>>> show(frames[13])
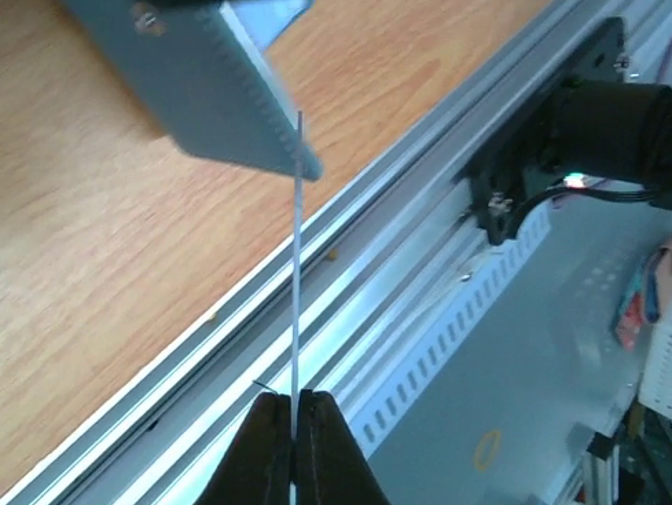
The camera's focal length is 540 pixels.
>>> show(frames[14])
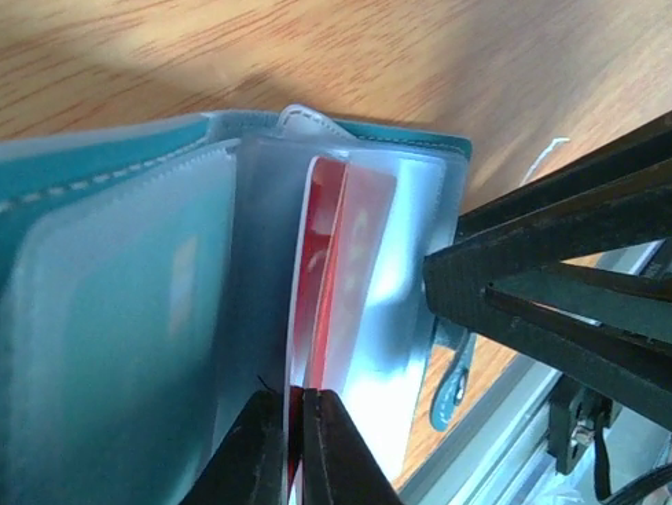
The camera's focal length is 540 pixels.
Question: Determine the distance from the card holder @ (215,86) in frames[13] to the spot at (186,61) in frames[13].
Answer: 9 millimeters

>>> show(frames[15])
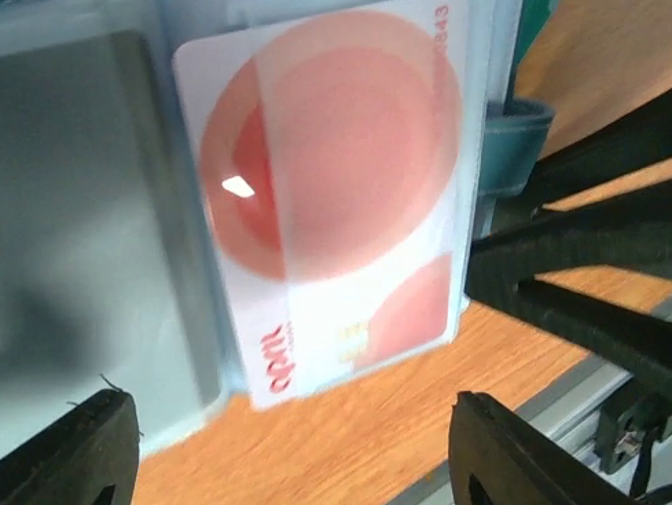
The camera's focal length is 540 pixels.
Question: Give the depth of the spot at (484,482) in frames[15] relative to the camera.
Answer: 90 millimeters

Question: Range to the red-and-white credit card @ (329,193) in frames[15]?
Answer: 102 millimeters

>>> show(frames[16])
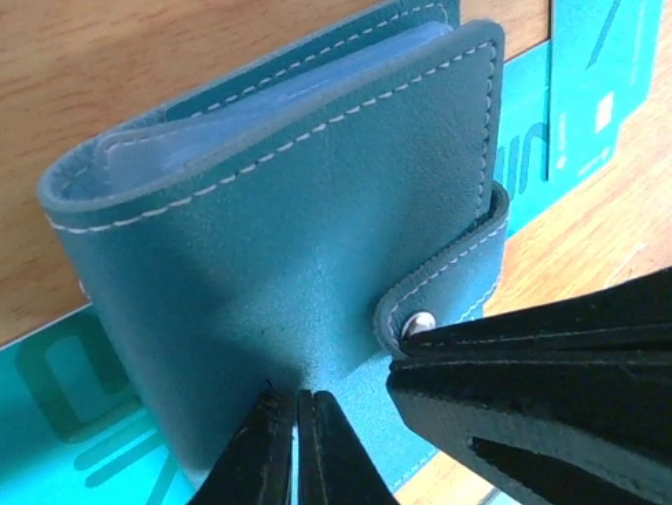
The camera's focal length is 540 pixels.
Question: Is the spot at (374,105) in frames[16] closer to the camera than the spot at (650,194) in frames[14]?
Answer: Yes

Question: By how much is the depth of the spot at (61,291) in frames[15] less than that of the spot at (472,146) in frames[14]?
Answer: 65 millimeters

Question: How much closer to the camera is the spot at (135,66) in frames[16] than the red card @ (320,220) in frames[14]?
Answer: 30 millimeters

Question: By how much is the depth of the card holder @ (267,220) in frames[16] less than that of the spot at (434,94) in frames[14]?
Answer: 62 millimeters

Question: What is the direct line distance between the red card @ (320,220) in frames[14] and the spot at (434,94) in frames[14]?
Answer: 57 millimeters

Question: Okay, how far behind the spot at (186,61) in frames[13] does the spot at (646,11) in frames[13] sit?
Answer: 330 millimeters

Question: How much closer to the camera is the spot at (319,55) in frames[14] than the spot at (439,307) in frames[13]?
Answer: 244 millimeters

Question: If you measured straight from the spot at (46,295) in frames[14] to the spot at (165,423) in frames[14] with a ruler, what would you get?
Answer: 34 millimeters

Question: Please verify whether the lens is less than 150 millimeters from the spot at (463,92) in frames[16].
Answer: Yes

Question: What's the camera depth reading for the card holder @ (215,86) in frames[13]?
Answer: 127 millimeters

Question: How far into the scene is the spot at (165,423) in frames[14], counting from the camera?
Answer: 92 millimeters

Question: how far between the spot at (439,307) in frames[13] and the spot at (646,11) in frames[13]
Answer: 321 millimeters

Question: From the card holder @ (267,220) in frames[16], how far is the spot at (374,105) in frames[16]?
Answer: 22 millimeters

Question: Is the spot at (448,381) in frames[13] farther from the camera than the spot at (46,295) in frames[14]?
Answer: Yes

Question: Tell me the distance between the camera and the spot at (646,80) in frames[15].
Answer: 176 millimeters

